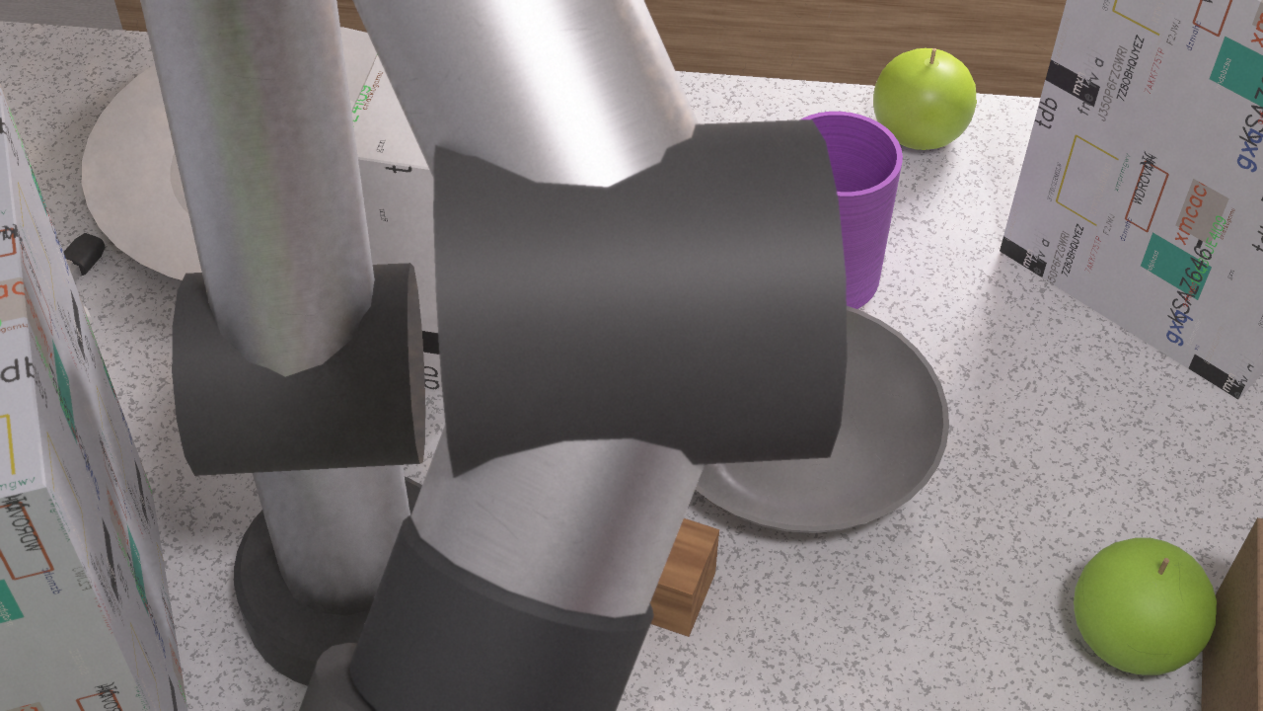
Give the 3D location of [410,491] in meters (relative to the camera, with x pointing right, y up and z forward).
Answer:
(-0.109, -0.067, 0.806)

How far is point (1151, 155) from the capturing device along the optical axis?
0.838 meters

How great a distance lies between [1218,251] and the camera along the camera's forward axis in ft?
2.765

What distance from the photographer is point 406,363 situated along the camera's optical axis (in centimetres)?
63.3

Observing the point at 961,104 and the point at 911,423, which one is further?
the point at 961,104

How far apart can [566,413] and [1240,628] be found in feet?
1.550

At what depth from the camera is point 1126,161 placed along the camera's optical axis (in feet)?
2.797

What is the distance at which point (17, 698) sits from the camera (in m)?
0.594

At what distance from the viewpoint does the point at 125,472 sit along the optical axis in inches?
29.30

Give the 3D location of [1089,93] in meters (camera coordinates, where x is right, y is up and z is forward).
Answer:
(0.236, 0.135, 0.844)

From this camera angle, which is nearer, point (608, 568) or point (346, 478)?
point (608, 568)

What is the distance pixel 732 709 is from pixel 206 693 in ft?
0.814

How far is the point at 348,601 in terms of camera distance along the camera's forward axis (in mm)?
752

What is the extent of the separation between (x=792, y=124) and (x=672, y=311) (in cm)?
6.2

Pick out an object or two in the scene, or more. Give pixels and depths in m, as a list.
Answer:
- plug [83,254]: 0.937 m

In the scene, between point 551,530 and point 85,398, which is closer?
point 551,530

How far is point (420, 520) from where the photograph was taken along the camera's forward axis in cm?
39.8

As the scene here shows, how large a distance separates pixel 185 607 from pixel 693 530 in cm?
25.2
